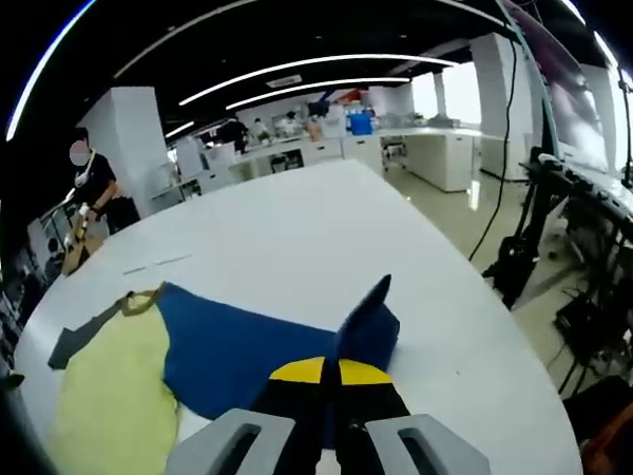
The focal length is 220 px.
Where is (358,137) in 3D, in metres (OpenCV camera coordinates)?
(0.408, -1.014, 2.077)

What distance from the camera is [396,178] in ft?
10.322

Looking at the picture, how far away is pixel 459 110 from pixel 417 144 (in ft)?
7.615

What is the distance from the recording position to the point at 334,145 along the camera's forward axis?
210.6cm

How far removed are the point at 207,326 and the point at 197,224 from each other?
1.514ft

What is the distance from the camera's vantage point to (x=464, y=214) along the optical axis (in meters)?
1.896

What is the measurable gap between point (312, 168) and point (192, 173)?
1903 millimetres

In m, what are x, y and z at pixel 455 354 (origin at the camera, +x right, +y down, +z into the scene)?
(0.121, 0.100, 0.149)

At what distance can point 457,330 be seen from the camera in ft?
0.552

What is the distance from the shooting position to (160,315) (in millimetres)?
267

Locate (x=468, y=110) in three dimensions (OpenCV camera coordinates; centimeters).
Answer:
(302.2, -267.8, 321.8)

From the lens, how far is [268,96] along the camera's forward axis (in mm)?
5451

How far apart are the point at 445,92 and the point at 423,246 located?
18.257 feet

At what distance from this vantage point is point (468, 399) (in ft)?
0.355

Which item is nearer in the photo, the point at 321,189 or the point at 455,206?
the point at 321,189

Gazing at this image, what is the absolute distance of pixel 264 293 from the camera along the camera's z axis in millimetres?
276

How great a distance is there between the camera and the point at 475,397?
4.22 inches

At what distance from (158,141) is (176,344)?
11.512 ft

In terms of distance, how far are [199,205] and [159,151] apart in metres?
2.717

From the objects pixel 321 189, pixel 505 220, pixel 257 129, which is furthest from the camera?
pixel 257 129

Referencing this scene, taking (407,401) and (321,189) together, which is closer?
(407,401)

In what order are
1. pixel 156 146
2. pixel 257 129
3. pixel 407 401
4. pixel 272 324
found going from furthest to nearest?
pixel 257 129 → pixel 156 146 → pixel 272 324 → pixel 407 401

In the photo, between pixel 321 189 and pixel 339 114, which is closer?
pixel 321 189
